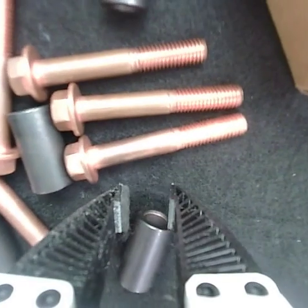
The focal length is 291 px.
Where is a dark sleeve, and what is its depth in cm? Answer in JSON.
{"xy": [143, 254], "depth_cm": 13.4}
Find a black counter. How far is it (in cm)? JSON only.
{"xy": [267, 193], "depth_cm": 13.9}
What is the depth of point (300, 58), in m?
0.11
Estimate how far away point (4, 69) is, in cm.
12.6
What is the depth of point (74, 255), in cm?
9.0
